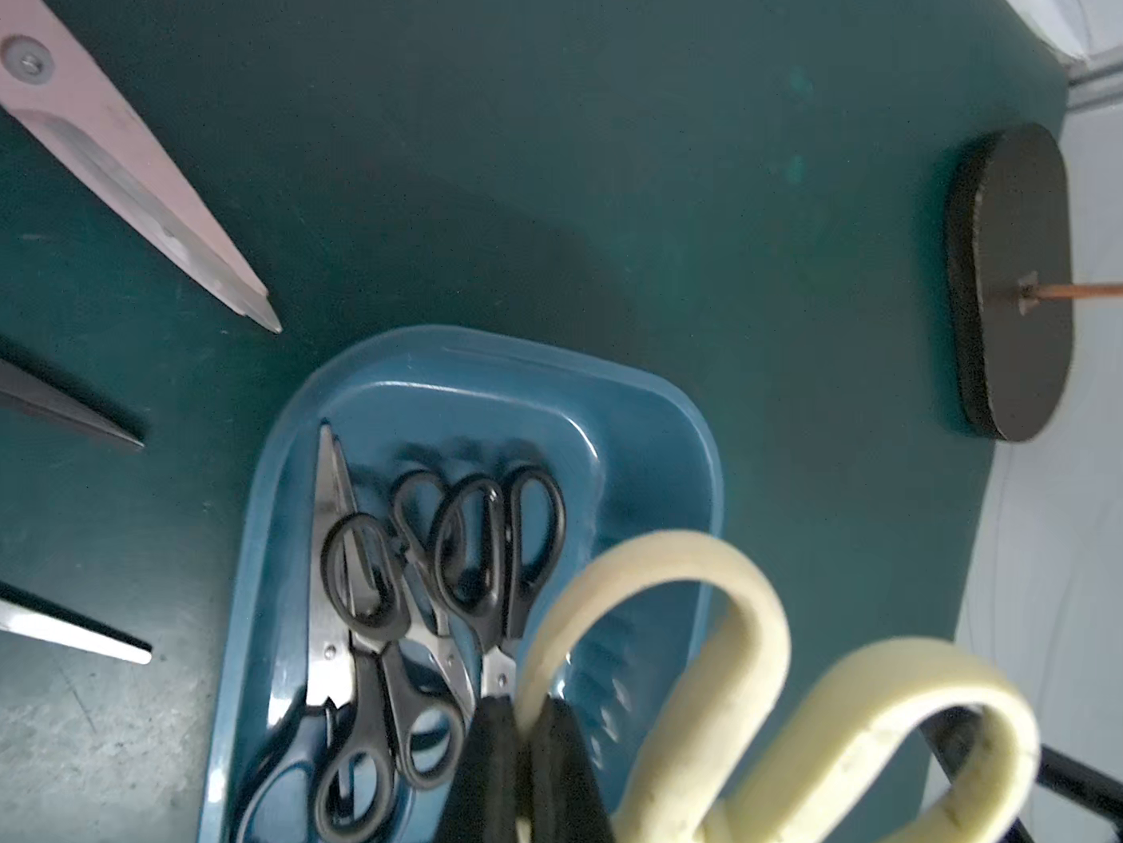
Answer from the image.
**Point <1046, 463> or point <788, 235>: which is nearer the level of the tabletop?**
point <788, 235>

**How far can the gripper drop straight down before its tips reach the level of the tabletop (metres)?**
0.131 m

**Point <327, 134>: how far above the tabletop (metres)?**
0.000 m

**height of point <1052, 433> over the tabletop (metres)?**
0.023 m

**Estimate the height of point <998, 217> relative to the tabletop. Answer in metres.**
0.019 m

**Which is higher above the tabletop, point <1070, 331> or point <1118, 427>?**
point <1118, 427>

